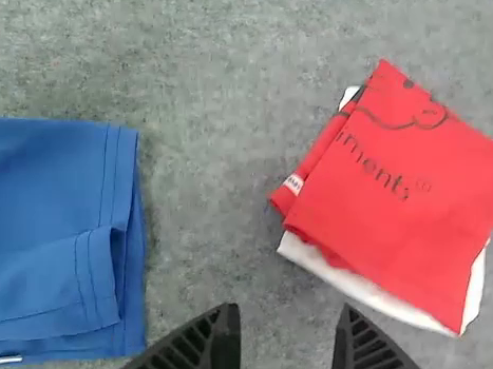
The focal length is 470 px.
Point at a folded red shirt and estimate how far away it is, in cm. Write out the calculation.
Pixel: (404, 193)
Endpoints: (321, 134), (479, 251)
Span in pixels = sqrt((479 - 321)^2 + (251 - 134)^2) = 197 px
Physical span ≈ 14.5 cm
Depth = focal length * physical span / span in pixels = 470 * 14.5 / 197 = 34.6 cm
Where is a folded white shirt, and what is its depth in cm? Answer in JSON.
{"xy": [374, 291], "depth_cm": 34.3}
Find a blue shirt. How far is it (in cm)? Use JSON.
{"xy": [20, 231], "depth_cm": 27.5}
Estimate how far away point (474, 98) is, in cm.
44.9
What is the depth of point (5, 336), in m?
0.265
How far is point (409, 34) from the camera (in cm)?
45.3
